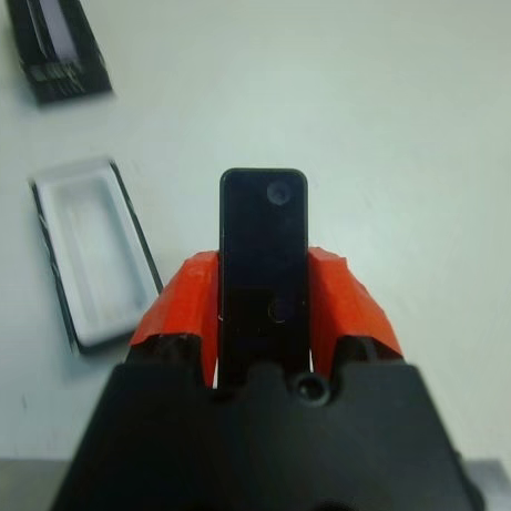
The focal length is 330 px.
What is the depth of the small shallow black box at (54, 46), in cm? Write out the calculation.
Real size ~ 5.2 cm
Edges: (18, 55), (94, 37)
Apparent size = sqrt((94 - 18)**2 + (55 - 37)**2) = 78 px
Depth = focal length * real size / apparent size = 330 * 5.2 / 78 = 22.0 cm
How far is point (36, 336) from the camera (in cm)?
17.5
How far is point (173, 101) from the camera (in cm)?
25.2
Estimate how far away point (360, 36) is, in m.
0.312
